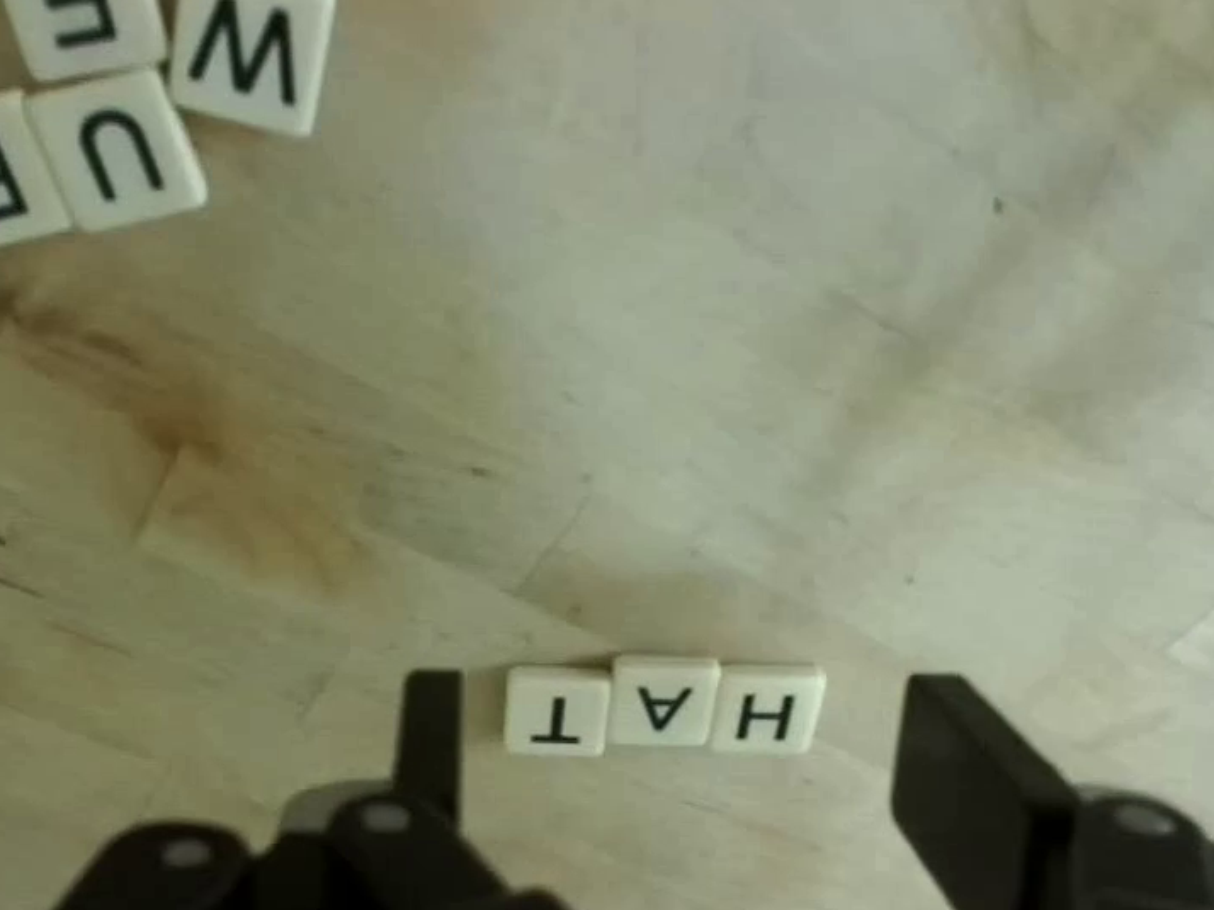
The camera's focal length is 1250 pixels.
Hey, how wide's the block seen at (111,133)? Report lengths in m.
0.019 m
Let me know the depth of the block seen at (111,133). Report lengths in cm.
16.5 cm
